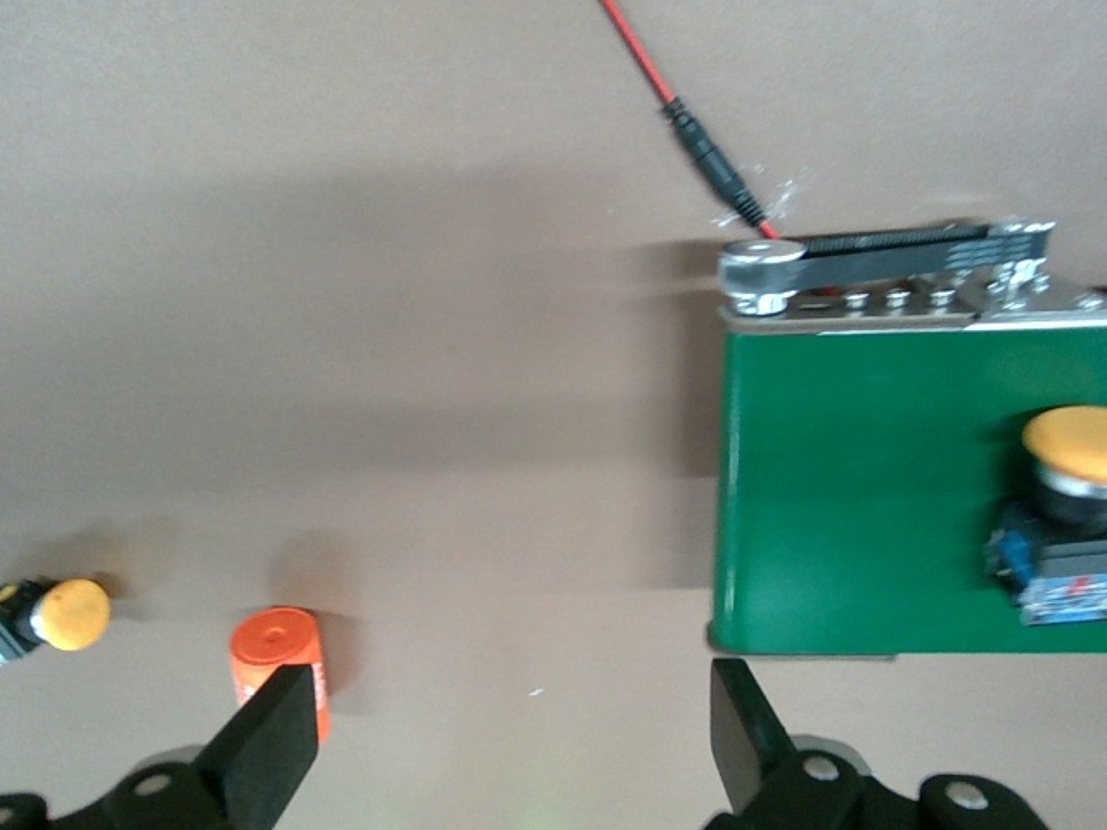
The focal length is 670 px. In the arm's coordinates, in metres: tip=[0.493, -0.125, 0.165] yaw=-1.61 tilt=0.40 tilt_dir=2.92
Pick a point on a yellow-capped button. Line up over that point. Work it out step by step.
Yellow-capped button: pixel (1066, 436)
Going straight down, the gripper lands at: (562, 383)
Error right in the picture ≈ 0.177 m
Error up in the picture ≈ 0.018 m (measured parallel to the ground, though from here the point appears below the landing spot)
Picture right, in the arm's axes = (cos(yaw), sin(yaw)) = (cos(-1.61), sin(-1.61)) = (-0.039, -0.999)
Picture up, in the arm's axes = (-sin(yaw), cos(yaw)) = (0.999, -0.039)
Move = error right × picture right + error up × picture up = 0.177 × (-0.039, -0.999) + 0.018 × (0.999, -0.039) = (0.011, -0.178) m
New position = tip + move = (0.493, -0.125) + (0.011, -0.178) = (0.504, -0.303) m
Length of the move = √(0.011² + (-0.178)²) = 0.178 m
Already lined up (within 0.02 m)? 0.178 ≥ 0.02, so no
